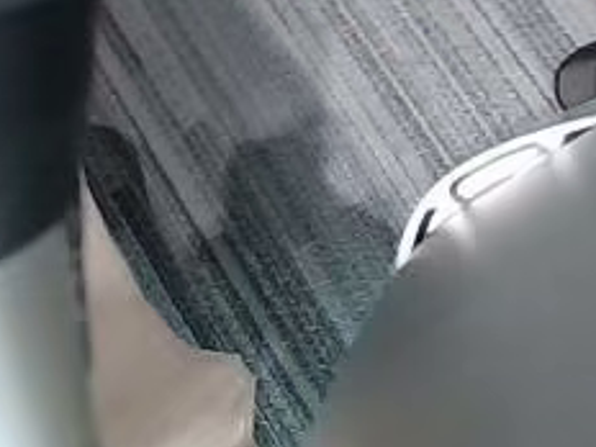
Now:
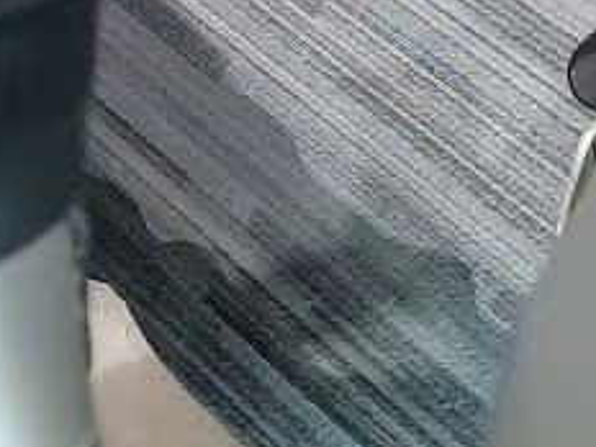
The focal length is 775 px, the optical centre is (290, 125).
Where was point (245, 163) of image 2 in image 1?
[189, 70]
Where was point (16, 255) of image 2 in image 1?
on the gripper
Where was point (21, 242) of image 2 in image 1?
on the gripper
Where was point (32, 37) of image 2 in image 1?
on the gripper
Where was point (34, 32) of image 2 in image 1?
on the gripper
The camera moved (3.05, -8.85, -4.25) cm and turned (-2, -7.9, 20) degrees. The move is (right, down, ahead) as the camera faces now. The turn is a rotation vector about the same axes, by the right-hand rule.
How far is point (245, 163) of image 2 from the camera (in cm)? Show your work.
In image 1: (189, 70)
Lens distortion: small
Corrected for the turn = (189, 70) rotated by (2, 7.9, -20) degrees = (277, 63)
Disparity in y = 63 − 163 = -100 px
Pixels from centre = 63 − 125 = -62 px
Depth = (focal length × move down − pixels from centre × move ahead) / disparity = (775 × (-8.85) − (-62) × (-4.25)) / (-100) = (-6858.75 − 263.5) / (-100) = -7122.25 / (-100) = 71.2 cm
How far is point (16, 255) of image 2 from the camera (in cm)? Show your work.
In image 1: it moves with the camera, so can't triangulate
Depth by eye ≈ 6.8 cm
